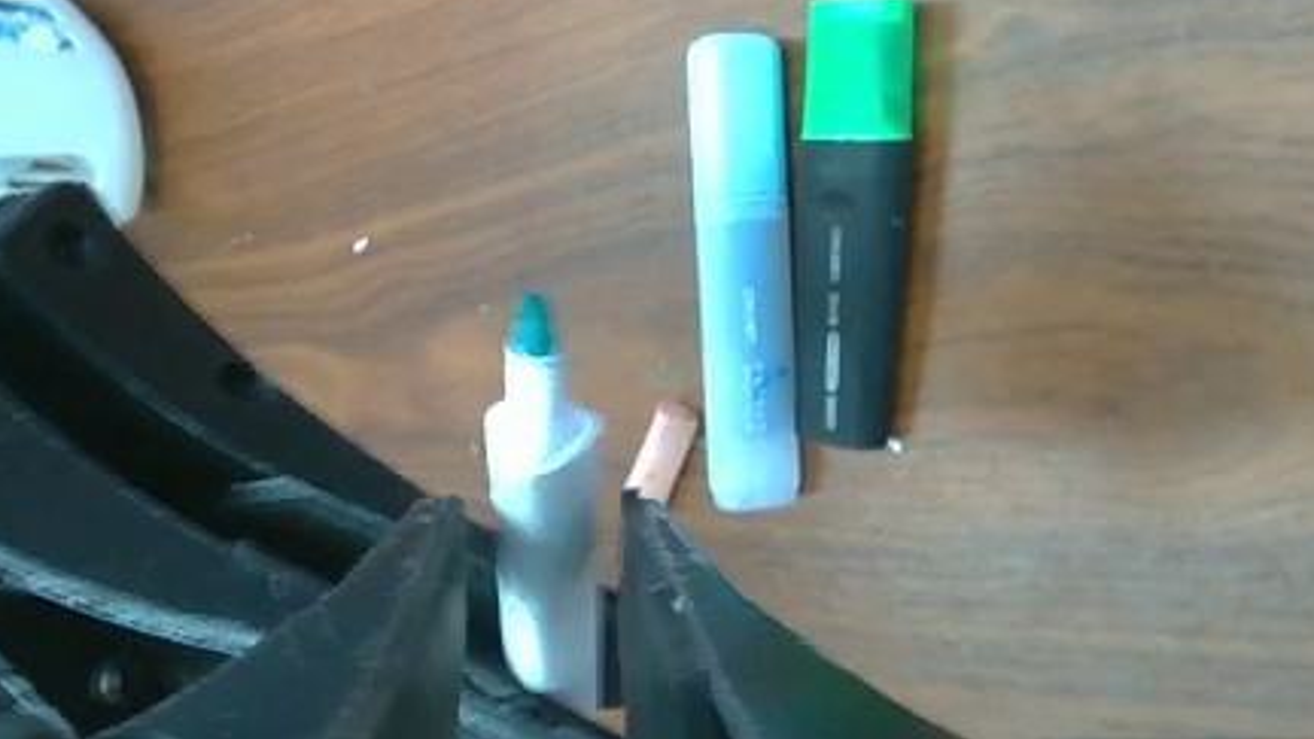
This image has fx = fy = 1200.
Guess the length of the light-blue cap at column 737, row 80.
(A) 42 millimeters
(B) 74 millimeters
A
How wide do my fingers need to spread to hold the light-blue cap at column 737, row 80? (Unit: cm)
2.3 centimeters
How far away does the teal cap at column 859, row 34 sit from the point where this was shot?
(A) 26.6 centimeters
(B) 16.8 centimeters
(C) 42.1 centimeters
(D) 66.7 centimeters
A
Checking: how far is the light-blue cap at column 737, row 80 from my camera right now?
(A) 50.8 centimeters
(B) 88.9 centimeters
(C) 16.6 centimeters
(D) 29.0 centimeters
D
